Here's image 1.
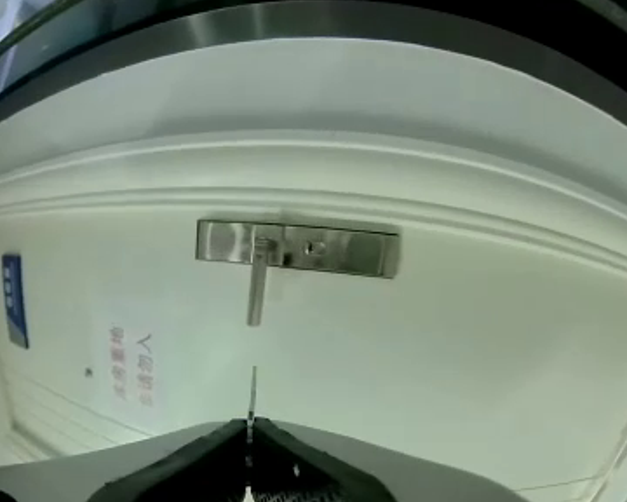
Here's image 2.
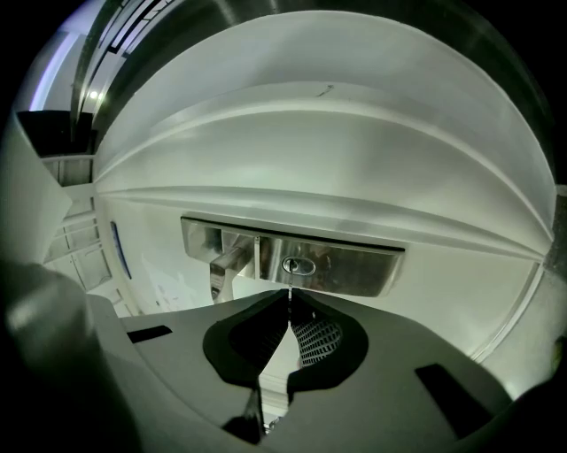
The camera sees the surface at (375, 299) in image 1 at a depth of 414 mm.
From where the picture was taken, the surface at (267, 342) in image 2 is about 75 mm away.
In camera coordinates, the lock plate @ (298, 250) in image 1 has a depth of 412 mm.
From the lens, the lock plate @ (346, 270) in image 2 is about 138 mm away.
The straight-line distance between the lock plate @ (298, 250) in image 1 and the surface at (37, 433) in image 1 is 1056 mm.
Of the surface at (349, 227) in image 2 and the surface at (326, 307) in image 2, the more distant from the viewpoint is the surface at (349, 227) in image 2.
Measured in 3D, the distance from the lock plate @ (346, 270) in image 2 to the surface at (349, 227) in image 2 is 59 mm.
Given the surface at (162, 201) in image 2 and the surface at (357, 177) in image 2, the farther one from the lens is the surface at (162, 201) in image 2.
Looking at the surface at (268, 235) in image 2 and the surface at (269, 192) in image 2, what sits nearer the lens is the surface at (269, 192) in image 2.
